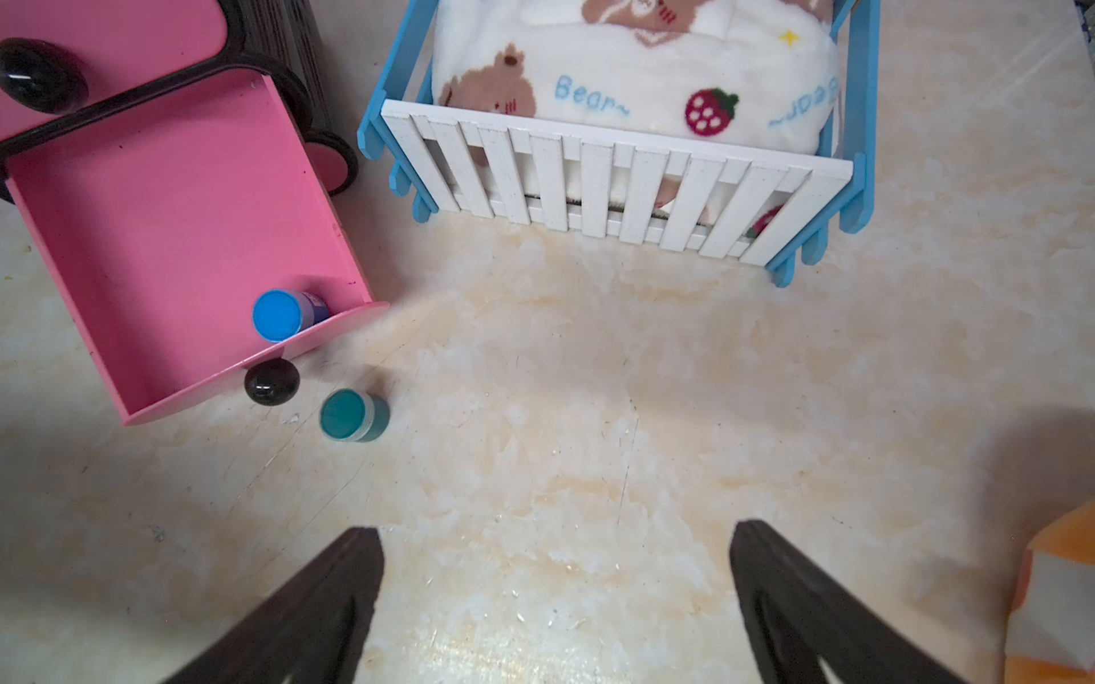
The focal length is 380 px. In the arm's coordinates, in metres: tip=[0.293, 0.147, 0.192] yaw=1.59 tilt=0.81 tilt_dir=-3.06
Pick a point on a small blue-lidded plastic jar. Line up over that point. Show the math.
Small blue-lidded plastic jar: at (287, 312)
Spot straight below the gripper: (571, 509)
Gap right in the picture ≈ -0.183 m
Gap up in the picture ≈ 0.114 m
Picture right, in the arm's axes = (cos(yaw), sin(yaw)) = (cos(1.59), sin(1.59)) = (-0.019, 1.000)
Picture up, in the arm's axes = (-sin(yaw), cos(yaw)) = (-1.000, -0.019)
Move = gap right × picture right + gap up × picture up = -0.183 × (-0.019, 1.000) + 0.114 × (-1.000, -0.019) = (-0.111, -0.185) m
New position = tip + move = (0.293, 0.147) + (-0.111, -0.185) = (0.182, -0.038) m
Distance to move = √((-0.111)² + (-0.185)²) = 0.216 m
Lined up before the move (within 0.02 m)? 0.216 ≥ 0.02, so no
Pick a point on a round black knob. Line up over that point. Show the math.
Round black knob: at (271, 383)
Spot straight below the gripper: (571, 509)
Gap right in the picture ≈ -0.198 m
Gap up in the picture ≈ 0.074 m
Picture right, in the arm's axes = (cos(yaw), sin(yaw)) = (cos(1.59), sin(1.59)) = (-0.019, 1.000)
Picture up, in the arm's axes = (-sin(yaw), cos(yaw)) = (-1.000, -0.019)
Move = gap right × picture right + gap up × picture up = -0.198 × (-0.019, 1.000) + 0.074 × (-1.000, -0.019) = (-0.070, -0.199) m
New position = tip + move = (0.293, 0.147) + (-0.070, -0.199) = (0.223, -0.052) m
Distance to move = √((-0.070)² + (-0.199)²) = 0.211 m
Lined up before the move (within 0.02 m)? 0.211 ≥ 0.02, so no
